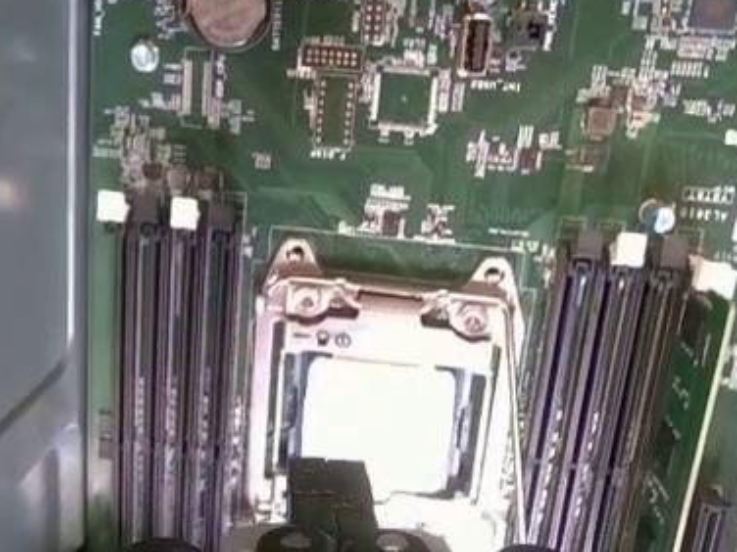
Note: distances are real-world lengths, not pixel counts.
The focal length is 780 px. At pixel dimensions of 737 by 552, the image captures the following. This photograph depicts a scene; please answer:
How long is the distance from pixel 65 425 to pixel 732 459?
19.5cm

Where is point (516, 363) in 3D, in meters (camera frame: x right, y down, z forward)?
(0.041, 0.024, 0.227)

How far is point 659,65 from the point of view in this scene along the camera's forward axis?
0.206 meters

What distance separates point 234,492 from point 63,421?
5.7 cm

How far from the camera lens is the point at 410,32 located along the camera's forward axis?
0.205 metres

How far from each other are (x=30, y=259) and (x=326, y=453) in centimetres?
10.1

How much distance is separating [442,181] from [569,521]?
4.30 inches

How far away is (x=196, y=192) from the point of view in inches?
8.55

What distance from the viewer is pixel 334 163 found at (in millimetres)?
215

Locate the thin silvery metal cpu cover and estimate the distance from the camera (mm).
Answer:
[383, 294], 219 mm

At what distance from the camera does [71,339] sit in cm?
22.2

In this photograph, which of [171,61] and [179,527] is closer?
[171,61]

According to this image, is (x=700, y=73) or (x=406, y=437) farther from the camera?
(x=406, y=437)

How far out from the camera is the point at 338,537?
0.413ft

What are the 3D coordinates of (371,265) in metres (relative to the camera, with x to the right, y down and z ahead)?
(0.000, -0.003, 0.222)

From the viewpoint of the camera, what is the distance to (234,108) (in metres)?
0.211

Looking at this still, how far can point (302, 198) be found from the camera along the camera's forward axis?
21.7 centimetres

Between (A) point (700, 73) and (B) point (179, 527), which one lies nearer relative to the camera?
(A) point (700, 73)
